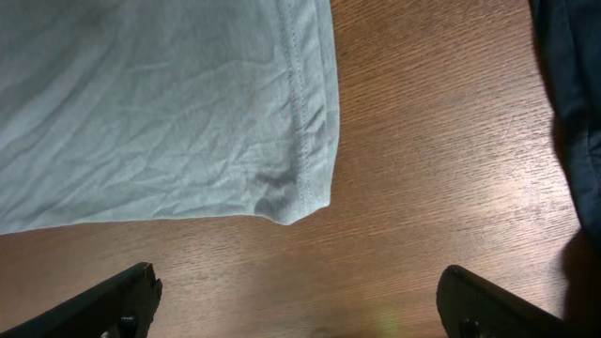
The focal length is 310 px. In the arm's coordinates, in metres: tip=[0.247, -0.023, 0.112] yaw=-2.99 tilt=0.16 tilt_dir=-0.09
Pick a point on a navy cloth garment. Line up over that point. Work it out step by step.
Navy cloth garment: at (566, 18)
Going straight down, the gripper lands at: (327, 152)
Gap right in the image: about 0.115 m
Gap up in the image: about 0.080 m
Image right, in the arm's axes = (cos(yaw), sin(yaw)) = (cos(-2.99), sin(-2.99)) = (-0.989, -0.151)
Image up, in the arm's axes = (-sin(yaw), cos(yaw)) = (0.151, -0.989)
Move = gap right * image right + gap up * image up = 0.115 * (-0.989, -0.151) + 0.080 * (0.151, -0.989) = (-0.102, -0.096) m
Target = tip + move = (0.247, -0.023) + (-0.102, -0.096) = (0.145, -0.119) m
Length of the move = sqrt((-0.102)^2 + (-0.096)^2) = 0.140 m
Lined up before the move (within 0.02 m)? 0.140 >= 0.02, so no
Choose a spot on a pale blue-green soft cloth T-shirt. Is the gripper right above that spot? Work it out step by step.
Pale blue-green soft cloth T-shirt: at (170, 109)
Going straight down, the gripper lands at: (327, 152)
Gap right in the image: about -0.110 m
Gap up in the image: about 0.025 m
Image right, in the arm's axes = (cos(yaw), sin(yaw)) = (cos(-2.99), sin(-2.99)) = (-0.989, -0.151)
Image up, in the arm's axes = (-sin(yaw), cos(yaw)) = (0.151, -0.989)
Move = gap right * image right + gap up * image up = -0.110 * (-0.989, -0.151) + 0.025 * (0.151, -0.989) = (0.113, -0.008) m
Target = tip + move = (0.247, -0.023) + (0.113, -0.008) = (0.360, -0.031) m
Length of the move = sqrt(0.113^2 + (-0.008)^2) = 0.113 m
Lined up (within 0.02 m)? 0.113 >= 0.02, so no
